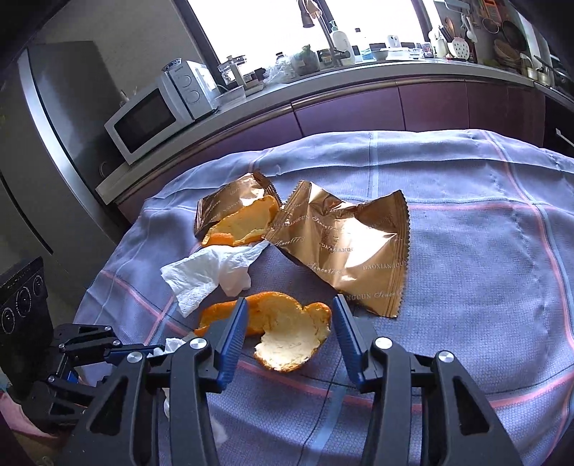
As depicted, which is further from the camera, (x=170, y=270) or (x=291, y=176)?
(x=291, y=176)

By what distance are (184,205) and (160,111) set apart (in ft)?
2.026

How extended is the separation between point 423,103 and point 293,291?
0.756 metres

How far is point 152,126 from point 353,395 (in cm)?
96.5

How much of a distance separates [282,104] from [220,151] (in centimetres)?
22.4

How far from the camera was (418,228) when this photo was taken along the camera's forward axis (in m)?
0.145

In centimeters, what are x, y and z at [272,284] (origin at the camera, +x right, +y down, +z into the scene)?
(-1.2, 2.7, 16.2)

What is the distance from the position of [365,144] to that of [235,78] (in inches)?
33.72

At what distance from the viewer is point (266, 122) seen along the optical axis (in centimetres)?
54.5

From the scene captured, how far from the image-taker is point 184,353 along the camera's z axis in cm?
6.9

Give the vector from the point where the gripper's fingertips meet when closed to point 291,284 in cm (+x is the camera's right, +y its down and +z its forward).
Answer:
(0.1, -1.0, 2.6)

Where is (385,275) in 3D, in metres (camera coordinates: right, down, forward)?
(0.060, 0.017, 0.127)

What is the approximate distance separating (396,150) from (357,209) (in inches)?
4.61

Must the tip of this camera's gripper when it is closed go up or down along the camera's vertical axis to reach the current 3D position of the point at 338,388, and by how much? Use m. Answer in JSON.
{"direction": "down", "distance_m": 0.037}

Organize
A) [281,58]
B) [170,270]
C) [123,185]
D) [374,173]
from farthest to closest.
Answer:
[281,58]
[123,185]
[374,173]
[170,270]

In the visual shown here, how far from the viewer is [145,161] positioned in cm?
56.0

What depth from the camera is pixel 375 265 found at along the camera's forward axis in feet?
0.431

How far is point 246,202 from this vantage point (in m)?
0.226

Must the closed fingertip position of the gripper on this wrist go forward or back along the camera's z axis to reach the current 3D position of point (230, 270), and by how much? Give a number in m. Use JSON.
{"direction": "forward", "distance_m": 0.023}

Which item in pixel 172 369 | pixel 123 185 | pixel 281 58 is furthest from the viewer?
pixel 281 58

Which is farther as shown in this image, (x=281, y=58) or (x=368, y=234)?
(x=281, y=58)

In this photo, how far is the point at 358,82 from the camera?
1.561 feet

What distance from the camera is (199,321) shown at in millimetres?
160

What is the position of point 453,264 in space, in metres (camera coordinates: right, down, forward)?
(0.110, 0.011, 0.116)

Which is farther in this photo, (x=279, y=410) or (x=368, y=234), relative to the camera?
(x=368, y=234)

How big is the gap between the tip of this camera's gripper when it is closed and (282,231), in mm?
58

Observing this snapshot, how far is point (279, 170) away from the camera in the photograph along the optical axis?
27.3 cm
